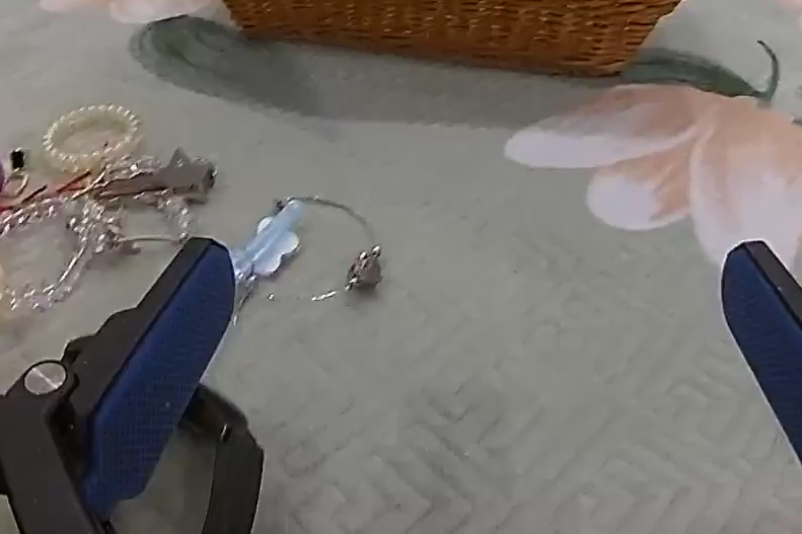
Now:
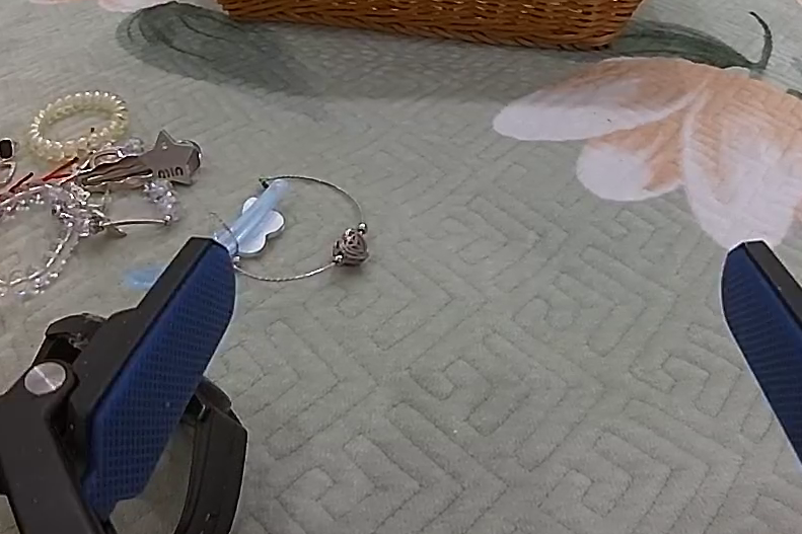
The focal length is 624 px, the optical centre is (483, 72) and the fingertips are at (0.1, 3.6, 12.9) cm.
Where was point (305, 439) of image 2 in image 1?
[321, 457]
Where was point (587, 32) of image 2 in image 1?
[598, 59]
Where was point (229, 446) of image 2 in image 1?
[247, 465]
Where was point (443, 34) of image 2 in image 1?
[456, 58]
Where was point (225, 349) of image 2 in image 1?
[239, 364]
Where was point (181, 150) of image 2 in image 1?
[197, 168]
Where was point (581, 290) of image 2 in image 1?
[590, 316]
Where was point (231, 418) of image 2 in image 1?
[248, 438]
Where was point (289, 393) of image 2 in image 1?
[304, 413]
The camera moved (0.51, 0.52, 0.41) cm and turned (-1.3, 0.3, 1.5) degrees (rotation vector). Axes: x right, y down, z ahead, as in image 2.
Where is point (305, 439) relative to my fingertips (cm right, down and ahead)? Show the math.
Same point in image 1: (321, 457)
Lens distortion: too large to triangulate
Depth by eye ≈ 14.0 cm
Right of the camera ≈ -4.7 cm
Down from the camera ≈ 9.8 cm
Offset = (right, down, depth) - fingertips = (-4.7, 9.8, 14.0) - (0.1, 3.6, 12.9) = (-4.8, 6.2, 1.1) cm
Between the fingers? no
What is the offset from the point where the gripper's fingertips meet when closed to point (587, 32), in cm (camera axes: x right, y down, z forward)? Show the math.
Same point in image 1: (598, 59)
Lens distortion: too large to triangulate
Depth by eye ≈ 34.0 cm
Right of the camera = (x - centre x) × depth / focal length = (587 - 483) × 34.0 / 624 = 5.7 cm
Down from the camera = (y - centre y) × depth / focal length = (32 - 72) × 34.0 / 624 = -2.2 cm
Offset = (right, down, depth) - fingertips = (5.7, -2.2, 34.0) - (0.1, 3.6, 12.9) = (5.6, -5.8, 21.1) cm
Between the fingers? no
